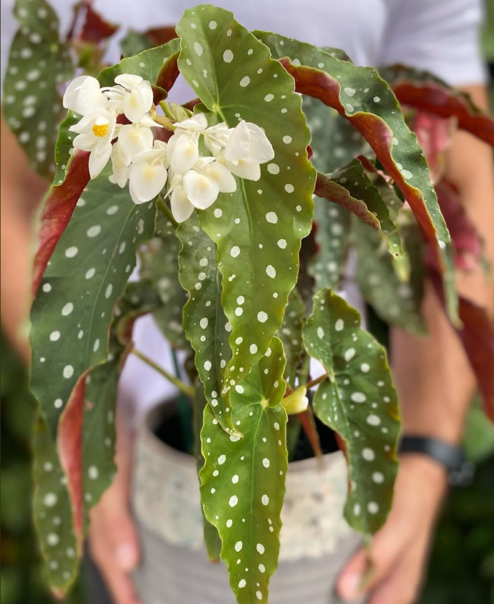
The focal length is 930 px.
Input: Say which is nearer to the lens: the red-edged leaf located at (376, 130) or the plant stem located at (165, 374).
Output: red-edged leaf
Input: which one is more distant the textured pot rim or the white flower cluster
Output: textured pot rim
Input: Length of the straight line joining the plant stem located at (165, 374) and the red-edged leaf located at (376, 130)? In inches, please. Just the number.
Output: 9.6
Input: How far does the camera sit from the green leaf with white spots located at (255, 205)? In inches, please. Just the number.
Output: 17.7
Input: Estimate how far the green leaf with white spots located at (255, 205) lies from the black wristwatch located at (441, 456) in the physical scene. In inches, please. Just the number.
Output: 19.4
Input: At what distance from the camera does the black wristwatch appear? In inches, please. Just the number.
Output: 34.1
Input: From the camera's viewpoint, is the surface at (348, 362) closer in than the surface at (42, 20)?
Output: Yep
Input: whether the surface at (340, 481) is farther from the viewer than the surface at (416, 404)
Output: Nope
